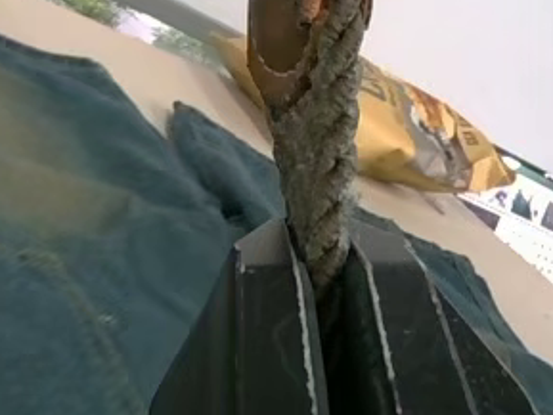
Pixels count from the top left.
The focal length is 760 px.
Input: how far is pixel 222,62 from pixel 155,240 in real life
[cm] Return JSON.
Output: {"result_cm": 39.8}
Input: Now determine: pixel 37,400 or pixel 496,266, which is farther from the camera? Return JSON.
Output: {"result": "pixel 496,266"}
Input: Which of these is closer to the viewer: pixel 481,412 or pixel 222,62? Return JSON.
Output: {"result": "pixel 481,412"}
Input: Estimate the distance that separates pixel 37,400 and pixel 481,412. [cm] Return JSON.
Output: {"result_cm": 17.4}
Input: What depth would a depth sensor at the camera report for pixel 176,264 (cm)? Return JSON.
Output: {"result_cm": 32.4}
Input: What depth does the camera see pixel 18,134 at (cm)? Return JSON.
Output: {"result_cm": 34.4}
